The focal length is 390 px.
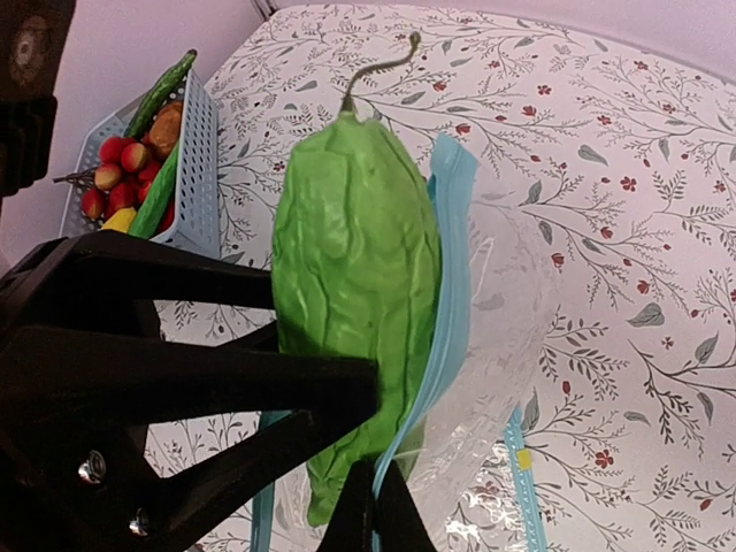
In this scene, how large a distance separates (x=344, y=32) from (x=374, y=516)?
590 millimetres

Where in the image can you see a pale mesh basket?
(197, 171)

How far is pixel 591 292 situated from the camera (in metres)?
0.274

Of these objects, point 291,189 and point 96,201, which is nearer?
point 291,189

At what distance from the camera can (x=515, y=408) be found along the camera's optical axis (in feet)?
0.849

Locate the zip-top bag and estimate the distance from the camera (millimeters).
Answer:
[512, 332], 281 millimeters

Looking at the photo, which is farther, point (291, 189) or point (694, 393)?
point (694, 393)

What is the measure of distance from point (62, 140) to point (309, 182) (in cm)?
58.8

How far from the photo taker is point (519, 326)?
28.2 cm

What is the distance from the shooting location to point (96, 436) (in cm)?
5.8

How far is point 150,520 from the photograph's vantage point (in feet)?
0.221

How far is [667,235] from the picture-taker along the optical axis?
27.0cm

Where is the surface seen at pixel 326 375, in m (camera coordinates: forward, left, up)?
(0.077, 0.009, -0.020)

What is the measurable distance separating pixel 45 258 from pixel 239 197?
13.18 inches

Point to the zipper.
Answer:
[443,288]

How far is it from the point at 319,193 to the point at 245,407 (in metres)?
0.044

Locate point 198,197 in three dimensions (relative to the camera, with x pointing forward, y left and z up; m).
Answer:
(0.368, 0.174, 0.078)

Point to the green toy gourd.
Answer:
(353, 288)

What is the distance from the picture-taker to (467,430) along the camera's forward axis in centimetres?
26.1

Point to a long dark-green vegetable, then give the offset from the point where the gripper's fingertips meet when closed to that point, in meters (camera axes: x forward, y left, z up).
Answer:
[167, 86], offset (0.329, 0.263, 0.295)

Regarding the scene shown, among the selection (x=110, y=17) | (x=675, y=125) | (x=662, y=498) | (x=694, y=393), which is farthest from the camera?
(x=110, y=17)

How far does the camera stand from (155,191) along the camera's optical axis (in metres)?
0.390
